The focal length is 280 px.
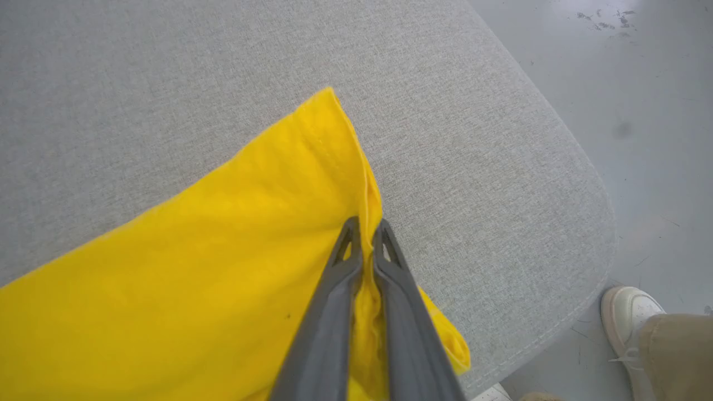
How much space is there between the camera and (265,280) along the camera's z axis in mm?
136

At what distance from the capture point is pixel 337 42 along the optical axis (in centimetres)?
19.9

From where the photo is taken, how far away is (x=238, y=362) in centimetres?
12.9

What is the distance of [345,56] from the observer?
0.194 m

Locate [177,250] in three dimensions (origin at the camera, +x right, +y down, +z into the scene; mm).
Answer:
(-90, 25, 137)

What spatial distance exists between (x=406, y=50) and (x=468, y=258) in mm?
154

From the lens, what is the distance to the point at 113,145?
0.158m

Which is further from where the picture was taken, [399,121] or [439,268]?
[399,121]

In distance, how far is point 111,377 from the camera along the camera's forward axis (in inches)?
4.84

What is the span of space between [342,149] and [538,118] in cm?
14.9

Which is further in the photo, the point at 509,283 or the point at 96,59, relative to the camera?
the point at 96,59

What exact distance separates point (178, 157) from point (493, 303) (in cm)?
19.8

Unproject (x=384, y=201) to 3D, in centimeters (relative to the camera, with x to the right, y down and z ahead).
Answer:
(1.6, 0.1, 16.3)

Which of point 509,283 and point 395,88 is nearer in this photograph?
point 509,283

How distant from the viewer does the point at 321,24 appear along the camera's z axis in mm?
203

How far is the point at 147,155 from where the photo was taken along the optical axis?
15.7 centimetres

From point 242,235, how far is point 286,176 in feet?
0.122
